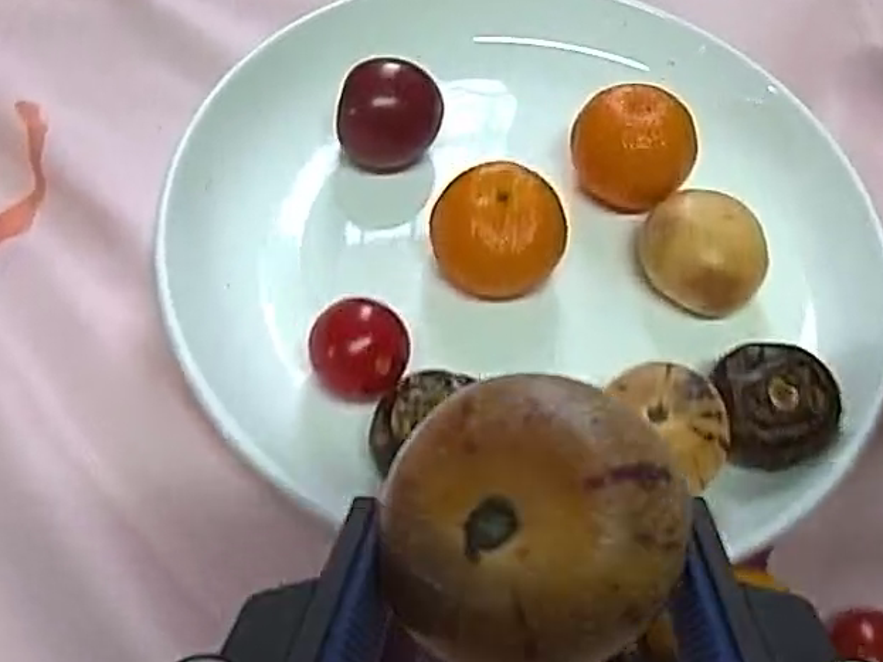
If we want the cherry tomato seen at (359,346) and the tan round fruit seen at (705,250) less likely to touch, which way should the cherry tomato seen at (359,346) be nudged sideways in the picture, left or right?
left
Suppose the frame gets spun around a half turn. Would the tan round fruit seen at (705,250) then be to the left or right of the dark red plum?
left
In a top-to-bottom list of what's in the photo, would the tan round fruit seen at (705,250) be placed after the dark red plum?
yes
